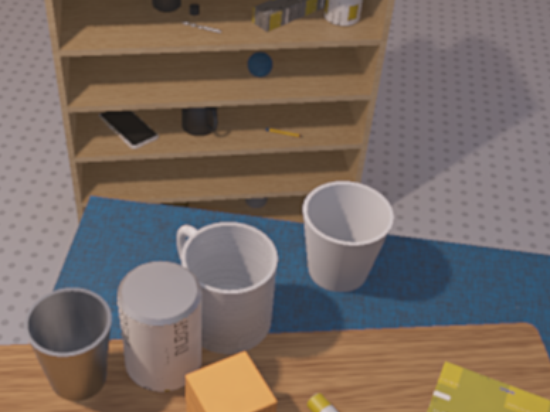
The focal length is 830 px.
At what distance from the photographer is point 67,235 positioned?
2.064 meters

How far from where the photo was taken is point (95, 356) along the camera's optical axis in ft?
2.363

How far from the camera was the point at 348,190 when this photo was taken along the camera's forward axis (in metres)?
0.883

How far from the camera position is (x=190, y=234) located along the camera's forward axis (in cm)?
82.1

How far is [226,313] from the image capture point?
77.3cm

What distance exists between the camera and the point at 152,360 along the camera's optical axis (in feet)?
2.430

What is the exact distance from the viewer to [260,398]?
2.340 ft

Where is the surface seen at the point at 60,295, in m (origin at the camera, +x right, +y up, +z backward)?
(-0.196, -0.082, -0.749)

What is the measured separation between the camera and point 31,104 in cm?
243.4

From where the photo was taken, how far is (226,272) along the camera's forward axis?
0.864 m
